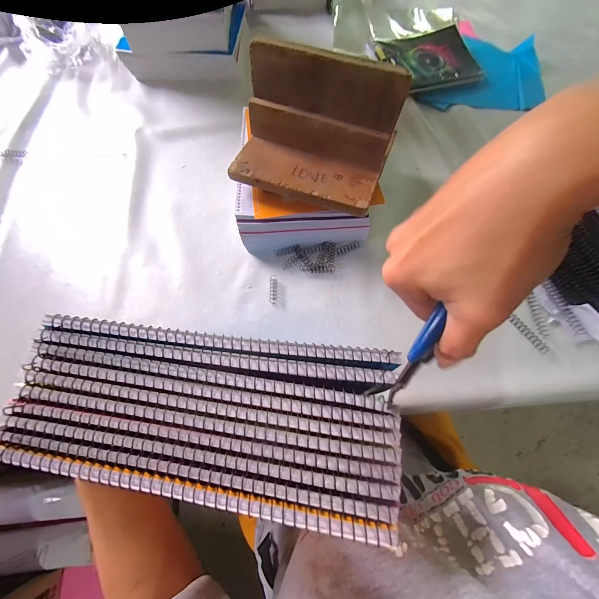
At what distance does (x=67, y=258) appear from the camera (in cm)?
43.3

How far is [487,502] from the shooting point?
0.649 feet

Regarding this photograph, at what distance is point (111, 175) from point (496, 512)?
0.69 meters

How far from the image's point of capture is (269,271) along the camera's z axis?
1.396 feet

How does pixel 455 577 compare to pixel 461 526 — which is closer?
pixel 455 577

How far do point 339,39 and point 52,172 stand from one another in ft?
2.20

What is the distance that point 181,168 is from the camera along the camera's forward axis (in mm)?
517

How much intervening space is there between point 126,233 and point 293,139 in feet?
1.04

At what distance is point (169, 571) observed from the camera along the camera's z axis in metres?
0.25

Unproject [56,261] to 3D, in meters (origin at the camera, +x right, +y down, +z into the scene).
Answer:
(-0.386, -0.061, 0.429)

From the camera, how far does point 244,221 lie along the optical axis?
39.8 centimetres

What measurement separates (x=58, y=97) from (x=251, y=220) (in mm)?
588

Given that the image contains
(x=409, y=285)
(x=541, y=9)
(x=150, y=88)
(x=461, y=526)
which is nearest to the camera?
(x=409, y=285)

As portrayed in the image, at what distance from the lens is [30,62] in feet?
1.98

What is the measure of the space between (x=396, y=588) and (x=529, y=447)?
117.6cm

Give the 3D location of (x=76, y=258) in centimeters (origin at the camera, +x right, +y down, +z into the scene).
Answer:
(-35.9, -6.6, 43.5)

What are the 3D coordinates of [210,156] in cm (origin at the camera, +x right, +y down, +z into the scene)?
(-17.6, -28.1, 53.0)

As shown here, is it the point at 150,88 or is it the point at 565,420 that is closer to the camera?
the point at 150,88

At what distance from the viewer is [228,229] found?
18.26 inches

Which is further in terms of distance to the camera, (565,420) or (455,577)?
(565,420)

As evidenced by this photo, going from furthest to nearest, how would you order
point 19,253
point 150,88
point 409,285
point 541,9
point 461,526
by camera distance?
point 541,9, point 150,88, point 19,253, point 461,526, point 409,285

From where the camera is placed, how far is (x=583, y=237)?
1.249 feet

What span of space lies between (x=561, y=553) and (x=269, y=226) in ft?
1.33
